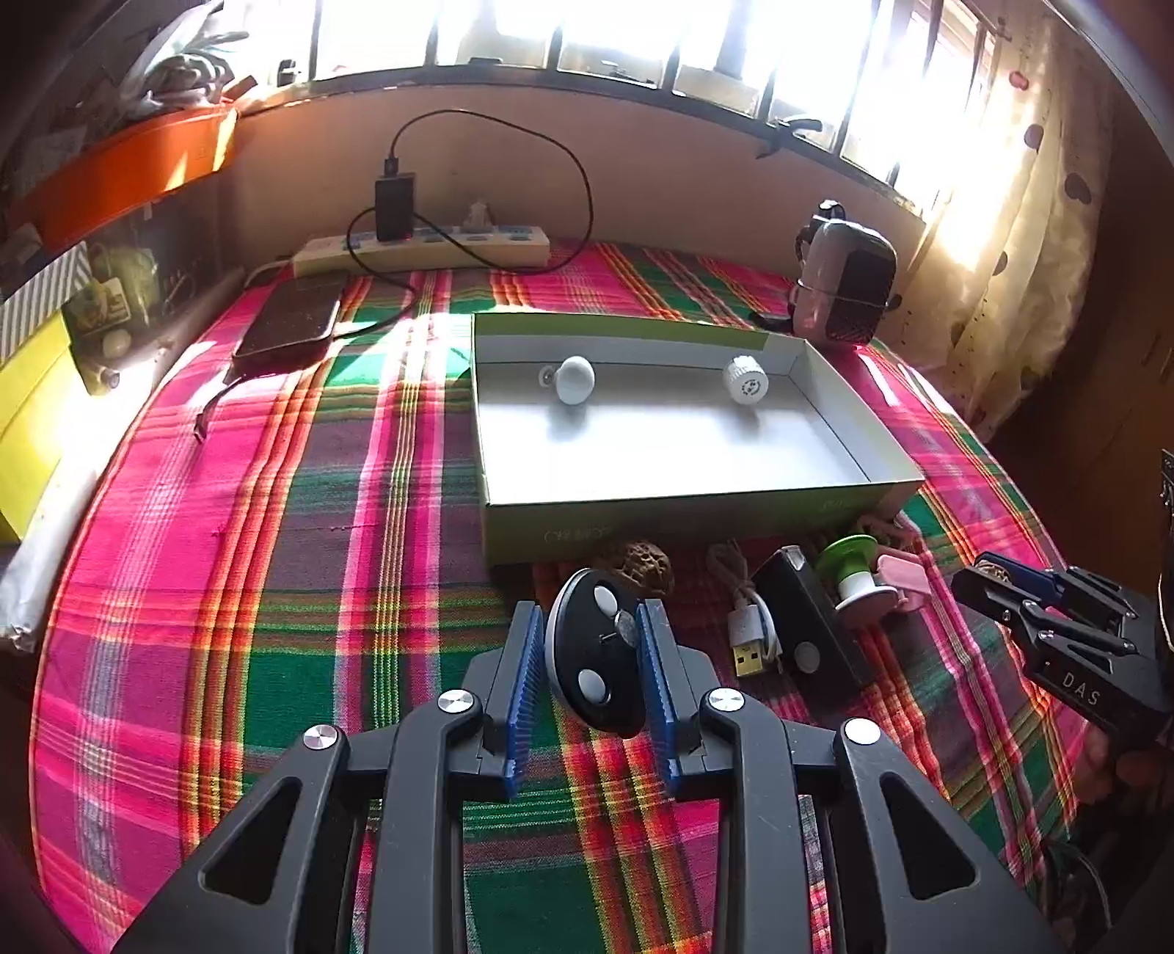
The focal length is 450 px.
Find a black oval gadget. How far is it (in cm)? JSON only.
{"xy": [599, 654], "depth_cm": 10.7}
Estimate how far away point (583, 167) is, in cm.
42.8
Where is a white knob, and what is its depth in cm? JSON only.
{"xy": [747, 380], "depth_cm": 26.5}
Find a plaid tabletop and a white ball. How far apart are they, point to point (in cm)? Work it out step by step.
Plaid tabletop: at (294, 551), depth ≈ 15.9 cm
White ball: at (574, 379), depth ≈ 23.2 cm
Difference in the image plane ≈ 14.3 cm
Depth difference = 23.2 - 15.9 = 7.3 cm
Distance = √(difference in the image plane² + depth difference²) = √(14.3² + 7.3²) = 16.1 cm
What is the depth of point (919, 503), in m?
0.251
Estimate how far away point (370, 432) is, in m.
0.212
